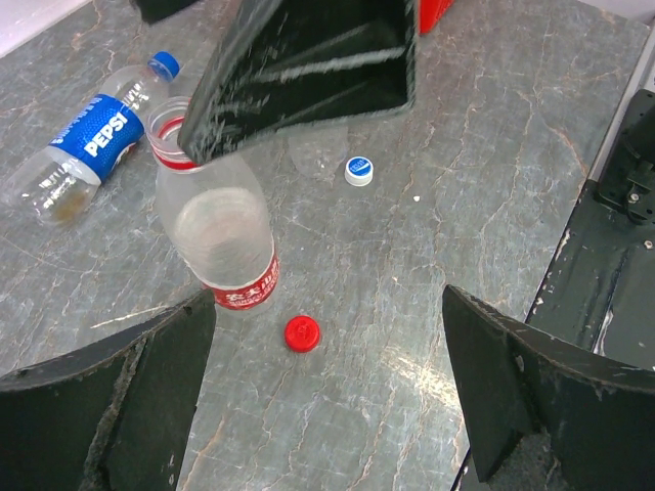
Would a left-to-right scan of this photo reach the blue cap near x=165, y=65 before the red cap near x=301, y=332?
yes
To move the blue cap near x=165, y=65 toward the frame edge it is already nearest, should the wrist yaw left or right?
right
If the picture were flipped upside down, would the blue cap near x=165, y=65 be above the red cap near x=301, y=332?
no
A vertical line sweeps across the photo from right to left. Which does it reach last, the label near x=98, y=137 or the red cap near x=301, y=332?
the label
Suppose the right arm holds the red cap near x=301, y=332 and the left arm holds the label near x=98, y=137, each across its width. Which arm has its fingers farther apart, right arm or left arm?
left arm
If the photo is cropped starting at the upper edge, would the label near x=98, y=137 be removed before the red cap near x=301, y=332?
yes
